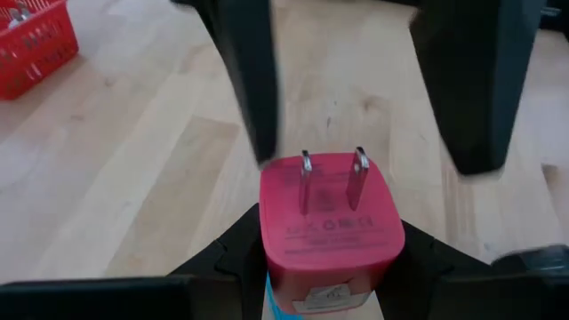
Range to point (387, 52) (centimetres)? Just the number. 35.1
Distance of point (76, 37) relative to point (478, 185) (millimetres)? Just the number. 426
